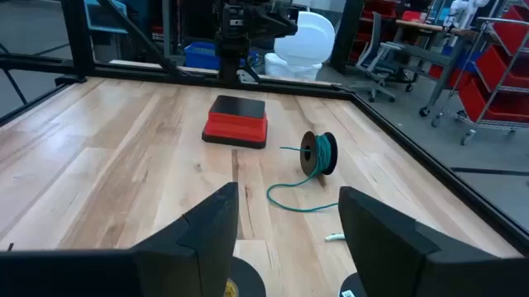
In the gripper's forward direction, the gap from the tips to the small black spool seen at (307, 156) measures 29.5 centimetres.
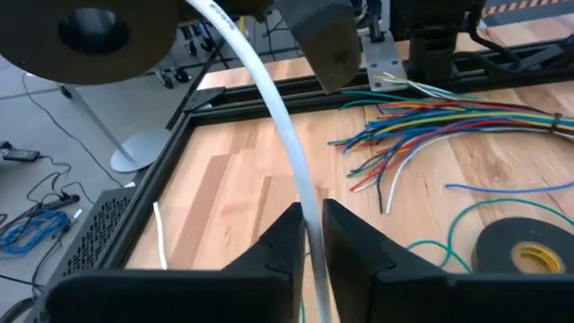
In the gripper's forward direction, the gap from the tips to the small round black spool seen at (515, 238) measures 9.6 centimetres.
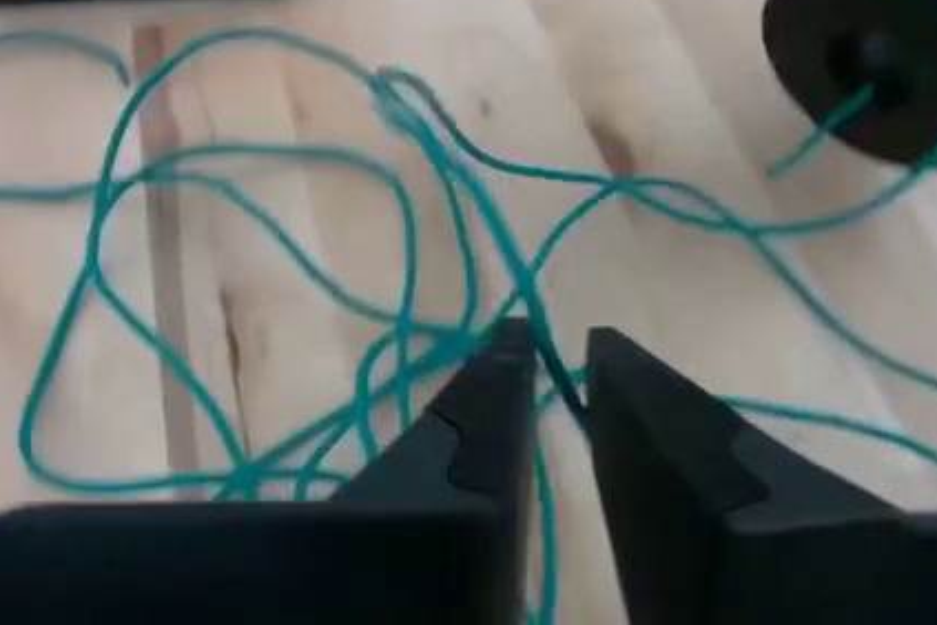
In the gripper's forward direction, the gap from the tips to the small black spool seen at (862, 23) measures 8.4 centimetres.
